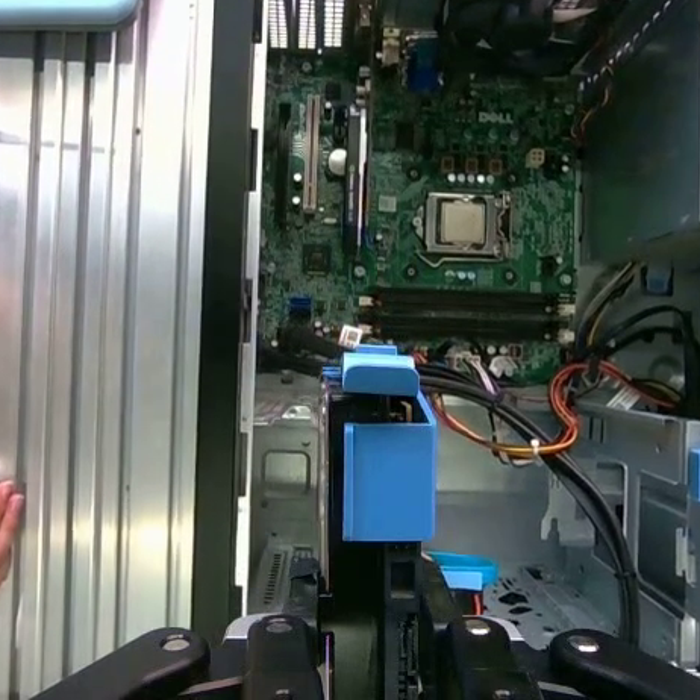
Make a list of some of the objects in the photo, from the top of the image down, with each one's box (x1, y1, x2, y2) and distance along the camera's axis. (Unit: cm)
- green computer motherboard: [259, 52, 577, 383], 44.7 cm
- computer processor: [421, 192, 511, 259], 44.7 cm
- blue drive bay latch: [341, 345, 438, 542], 12.6 cm

